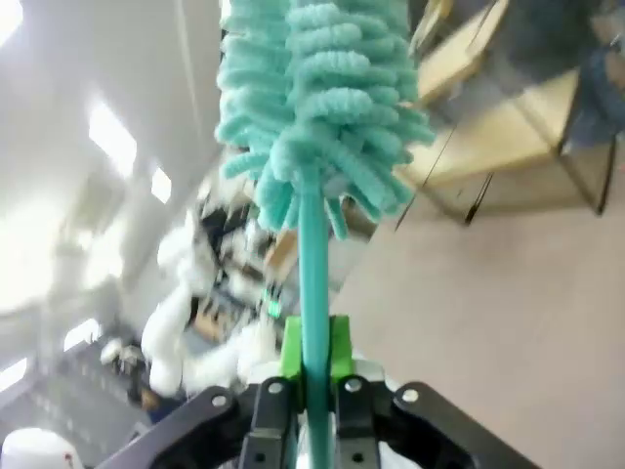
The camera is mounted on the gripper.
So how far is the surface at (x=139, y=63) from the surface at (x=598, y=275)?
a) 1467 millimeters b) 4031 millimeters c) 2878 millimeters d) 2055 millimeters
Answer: c
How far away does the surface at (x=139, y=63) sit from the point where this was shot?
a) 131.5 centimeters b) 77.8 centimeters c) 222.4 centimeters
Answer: c
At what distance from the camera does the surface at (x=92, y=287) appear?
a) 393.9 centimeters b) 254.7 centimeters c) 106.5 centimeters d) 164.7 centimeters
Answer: a
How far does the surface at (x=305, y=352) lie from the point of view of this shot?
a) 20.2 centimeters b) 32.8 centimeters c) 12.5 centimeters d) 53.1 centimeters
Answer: c
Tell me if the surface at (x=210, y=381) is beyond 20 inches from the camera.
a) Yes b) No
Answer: a
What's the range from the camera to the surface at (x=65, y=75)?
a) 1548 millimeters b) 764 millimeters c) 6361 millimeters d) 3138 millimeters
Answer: a
